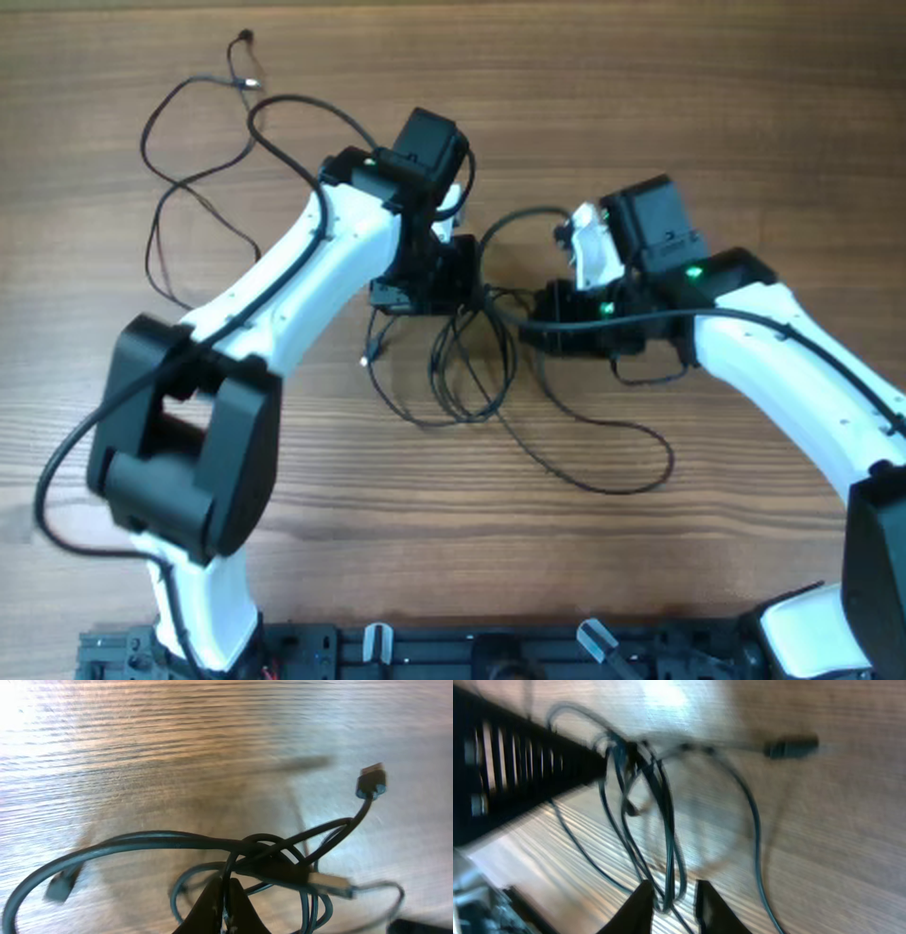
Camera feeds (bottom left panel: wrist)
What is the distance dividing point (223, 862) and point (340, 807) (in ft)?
0.331

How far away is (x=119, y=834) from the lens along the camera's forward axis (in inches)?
5.50

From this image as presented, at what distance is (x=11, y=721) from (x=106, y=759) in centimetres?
4.1

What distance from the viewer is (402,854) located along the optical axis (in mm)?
229

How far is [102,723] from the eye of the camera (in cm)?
11.3

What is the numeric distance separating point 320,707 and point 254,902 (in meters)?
0.160

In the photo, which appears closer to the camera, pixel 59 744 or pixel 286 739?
pixel 59 744

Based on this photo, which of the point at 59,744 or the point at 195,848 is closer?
the point at 59,744

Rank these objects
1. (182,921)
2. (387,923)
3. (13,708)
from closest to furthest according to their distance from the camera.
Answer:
(13,708) < (182,921) < (387,923)

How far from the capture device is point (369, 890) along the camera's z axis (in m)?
0.240

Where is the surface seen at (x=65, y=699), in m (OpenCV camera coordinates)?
(-0.075, -0.050, 0.105)

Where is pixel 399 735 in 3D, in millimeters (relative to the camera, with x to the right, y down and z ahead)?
(126, -53, 165)

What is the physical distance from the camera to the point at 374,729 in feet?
0.517

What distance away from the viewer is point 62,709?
0.107 meters

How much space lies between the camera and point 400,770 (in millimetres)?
180

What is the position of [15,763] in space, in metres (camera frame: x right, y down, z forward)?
(-0.103, -0.022, 0.110)

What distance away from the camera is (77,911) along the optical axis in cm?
15.5

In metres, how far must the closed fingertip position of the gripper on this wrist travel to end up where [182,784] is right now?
0.069

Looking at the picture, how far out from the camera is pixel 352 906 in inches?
9.64

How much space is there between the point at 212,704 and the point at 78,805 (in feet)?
0.304

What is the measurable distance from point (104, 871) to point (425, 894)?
0.354 meters

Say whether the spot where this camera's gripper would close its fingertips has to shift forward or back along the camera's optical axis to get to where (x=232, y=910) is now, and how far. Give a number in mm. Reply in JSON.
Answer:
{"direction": "back", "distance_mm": 29}

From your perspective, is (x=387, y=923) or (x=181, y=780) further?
(x=387, y=923)

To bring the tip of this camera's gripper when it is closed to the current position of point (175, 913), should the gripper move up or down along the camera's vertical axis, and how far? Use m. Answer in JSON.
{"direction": "down", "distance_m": 0.047}

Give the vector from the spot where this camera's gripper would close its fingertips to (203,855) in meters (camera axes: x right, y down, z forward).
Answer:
(-0.016, 0.000, 0.068)

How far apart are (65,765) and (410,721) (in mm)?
223

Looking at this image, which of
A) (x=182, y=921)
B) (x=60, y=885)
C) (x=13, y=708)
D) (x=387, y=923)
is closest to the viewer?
(x=13, y=708)
